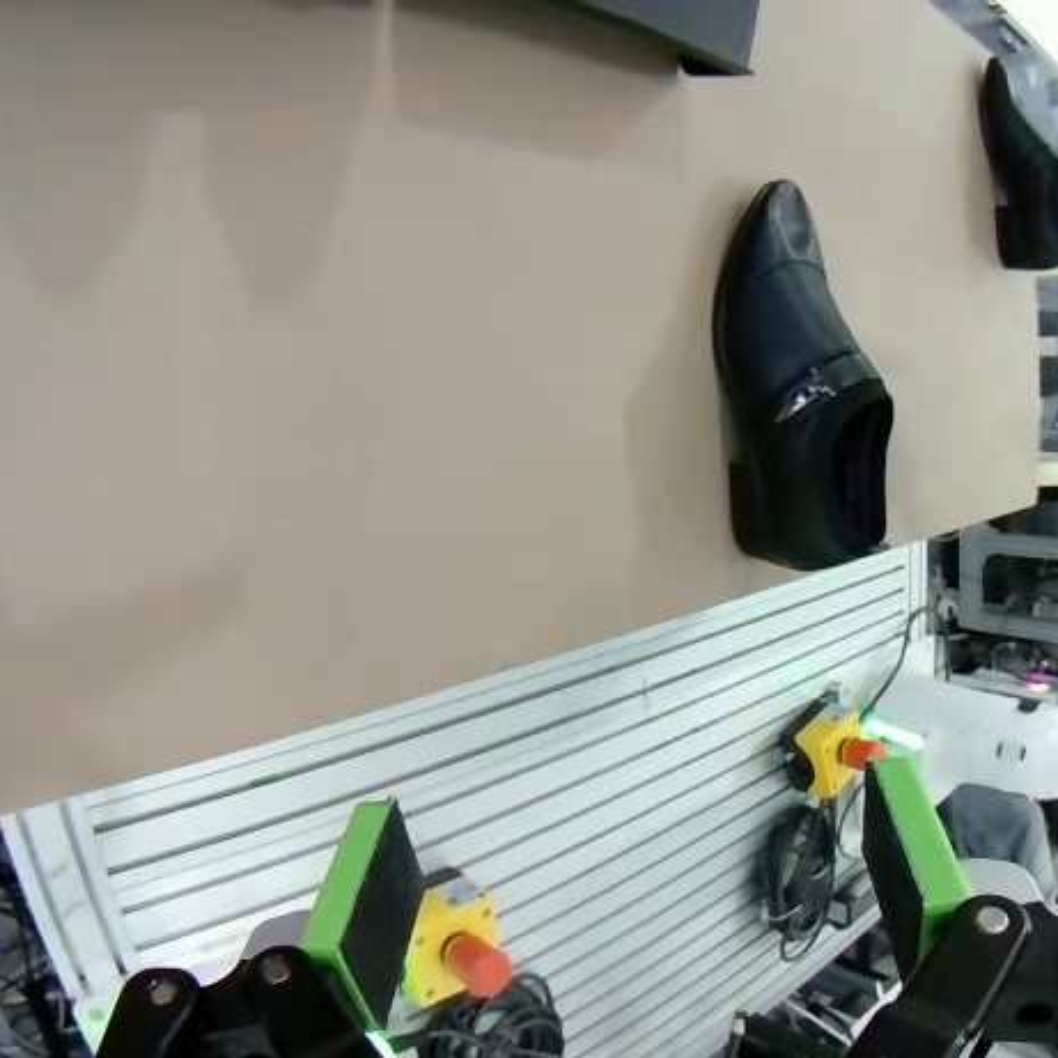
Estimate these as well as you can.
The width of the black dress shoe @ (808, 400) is 101 mm.
